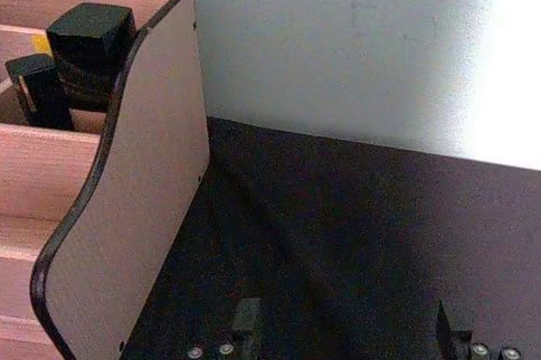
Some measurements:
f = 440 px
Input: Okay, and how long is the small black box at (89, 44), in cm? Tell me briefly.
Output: Maybe 5.2 centimeters.
